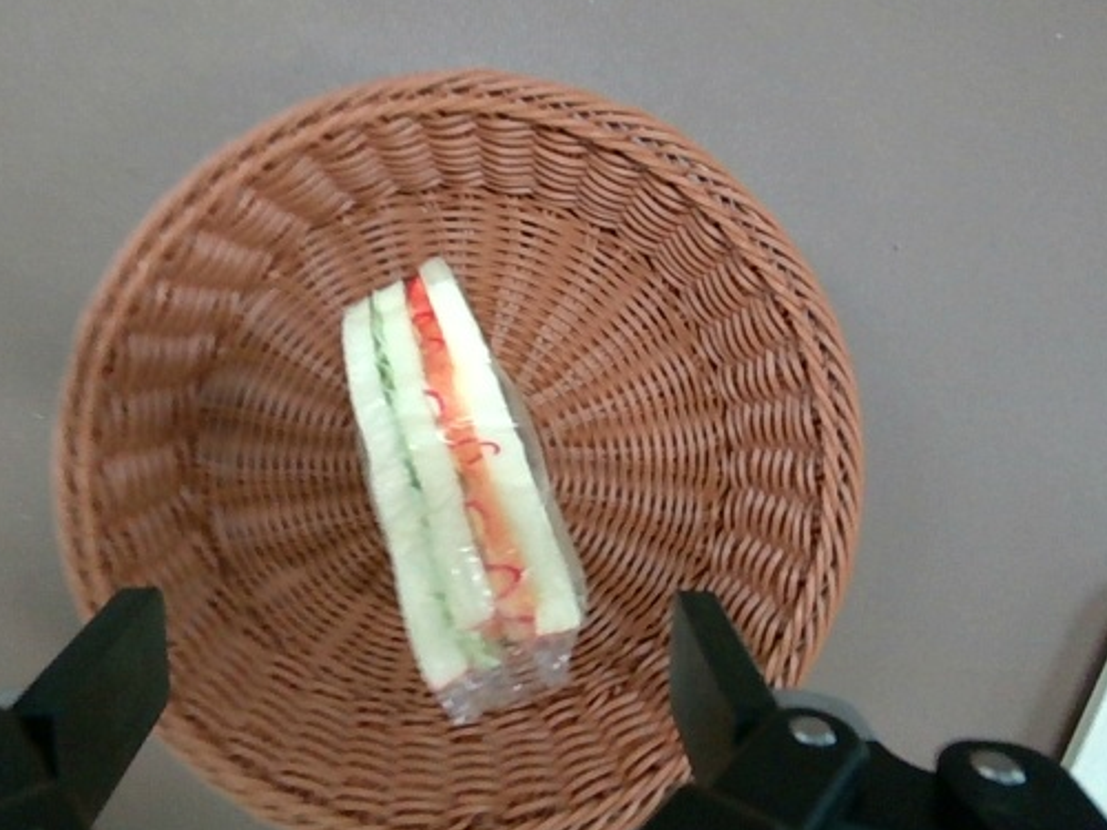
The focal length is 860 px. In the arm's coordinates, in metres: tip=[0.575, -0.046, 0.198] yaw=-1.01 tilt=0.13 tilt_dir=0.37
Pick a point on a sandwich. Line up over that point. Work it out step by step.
Sandwich: pixel (461, 499)
Spot straight below the gripper: (439, 491)
Error right in the picture ~ 0.006 m
Error up in the picture ~ -0.003 m
Picture right, in the arm's axes = (cos(yaw), sin(yaw)) = (cos(-1.01), sin(-1.01)) = (0.532, -0.847)
Picture up, in the arm's axes = (-sin(yaw), cos(yaw)) = (0.847, 0.532)
Move = error right * picture right + error up * picture up = 0.006 * (0.532, -0.847) + (-0.003) * (0.847, 0.532) = (0.001, -0.007) m
New position = tip + move = (0.575, -0.046) + (0.001, -0.007) = (0.576, -0.053) m
Distance to move = sqrt(0.001**2 + (-0.007)**2) = 0.007 m
Lined up before moving (within 0.02 m)? 0.007 < 0.02, so yes
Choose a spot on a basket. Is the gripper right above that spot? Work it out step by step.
Basket: pixel (218, 277)
Spot straight below the gripper: (439, 491)
Error right in the picture ~ -0.086 m
Error up in the picture ~ 0.067 m
Picture right, in the arm's axes = (cos(yaw), sin(yaw)) = (cos(-1.01), sin(-1.01)) = (0.532, -0.847)
Picture up, in the arm's axes = (-sin(yaw), cos(yaw)) = (0.847, 0.532)
Move = error right * picture right + error up * picture up = -0.086 * (0.532, -0.847) + 0.067 * (0.847, 0.532) = (0.011, 0.108) m
New position = tip + move = (0.575, -0.046) + (0.011, 0.108) = (0.586, 0.062) m
Distance to move = sqrt(0.011**2 + 0.108**2) = 0.109 m
Lined up (within 0.02 m)? 0.109 >= 0.02, so no
